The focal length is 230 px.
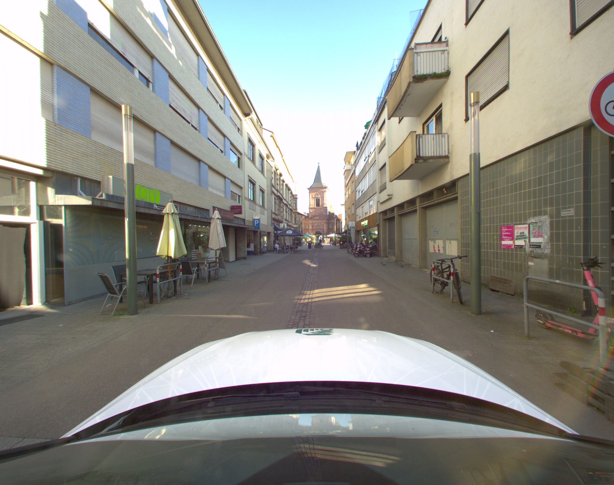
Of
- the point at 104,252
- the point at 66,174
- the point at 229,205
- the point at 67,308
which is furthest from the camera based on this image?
the point at 229,205

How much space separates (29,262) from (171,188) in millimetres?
5082

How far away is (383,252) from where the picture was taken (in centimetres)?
1892

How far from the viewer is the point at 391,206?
52.0 ft

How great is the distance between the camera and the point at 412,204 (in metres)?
13.5

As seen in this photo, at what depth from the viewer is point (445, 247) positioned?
10.0 metres

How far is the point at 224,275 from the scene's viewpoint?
10202 mm

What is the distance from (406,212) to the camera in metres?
14.4

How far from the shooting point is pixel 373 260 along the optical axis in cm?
1634

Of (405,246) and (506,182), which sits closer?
(506,182)

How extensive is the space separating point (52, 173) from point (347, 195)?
38.4 metres

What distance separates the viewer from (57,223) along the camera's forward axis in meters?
5.71

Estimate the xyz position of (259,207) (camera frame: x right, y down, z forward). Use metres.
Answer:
(-5.53, -3.51, 24.43)

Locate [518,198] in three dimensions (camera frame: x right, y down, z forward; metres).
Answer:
(5.24, -1.07, 5.80)

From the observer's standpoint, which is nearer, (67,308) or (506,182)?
(67,308)

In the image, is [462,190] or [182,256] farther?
[462,190]

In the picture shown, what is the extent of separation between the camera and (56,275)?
570 cm

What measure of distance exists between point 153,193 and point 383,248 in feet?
52.4

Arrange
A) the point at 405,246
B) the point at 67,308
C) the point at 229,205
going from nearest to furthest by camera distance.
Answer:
the point at 67,308, the point at 405,246, the point at 229,205

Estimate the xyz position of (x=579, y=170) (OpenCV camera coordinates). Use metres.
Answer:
(5.18, -1.35, 4.43)

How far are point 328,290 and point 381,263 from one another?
27.8 ft

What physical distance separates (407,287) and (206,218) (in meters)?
10.9

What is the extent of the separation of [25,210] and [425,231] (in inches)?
552
